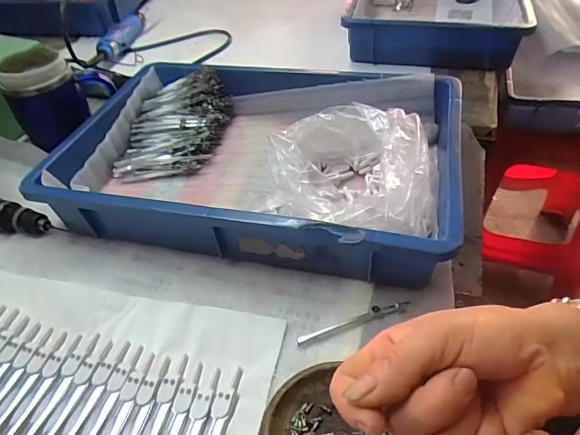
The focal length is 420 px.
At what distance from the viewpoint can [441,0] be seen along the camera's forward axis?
87.3 centimetres

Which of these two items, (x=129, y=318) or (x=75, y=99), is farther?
(x=75, y=99)

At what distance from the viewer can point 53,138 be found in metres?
0.580

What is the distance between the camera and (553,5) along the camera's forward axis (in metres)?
1.020

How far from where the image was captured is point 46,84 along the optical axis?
0.538 meters

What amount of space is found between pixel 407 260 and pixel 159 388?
22.6cm

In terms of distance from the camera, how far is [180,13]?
1.204 m

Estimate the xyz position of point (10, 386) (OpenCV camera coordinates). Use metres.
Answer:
(-0.235, 0.142, 0.356)

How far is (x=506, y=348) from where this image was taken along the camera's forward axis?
21.1 cm

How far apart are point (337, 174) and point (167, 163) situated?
0.217 m

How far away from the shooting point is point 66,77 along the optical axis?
55.1cm

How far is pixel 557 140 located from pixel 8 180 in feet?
2.971

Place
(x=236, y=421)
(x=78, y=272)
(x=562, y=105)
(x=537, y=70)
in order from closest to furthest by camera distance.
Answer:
(x=236, y=421) < (x=78, y=272) < (x=562, y=105) < (x=537, y=70)

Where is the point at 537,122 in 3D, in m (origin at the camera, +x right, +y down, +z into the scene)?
(0.440, -0.169, 0.755)

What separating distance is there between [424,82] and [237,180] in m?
0.258

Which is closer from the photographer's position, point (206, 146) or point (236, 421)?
point (236, 421)

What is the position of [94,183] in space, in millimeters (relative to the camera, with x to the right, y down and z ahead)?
(-242, -42, 526)

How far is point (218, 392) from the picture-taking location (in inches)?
13.12

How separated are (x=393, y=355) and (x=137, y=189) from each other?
41.5 cm

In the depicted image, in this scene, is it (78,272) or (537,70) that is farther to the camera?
(537,70)

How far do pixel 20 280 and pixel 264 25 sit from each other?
2.859 feet

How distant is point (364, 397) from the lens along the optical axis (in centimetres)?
20.3

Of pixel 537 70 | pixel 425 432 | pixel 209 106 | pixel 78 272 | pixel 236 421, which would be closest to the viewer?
pixel 425 432
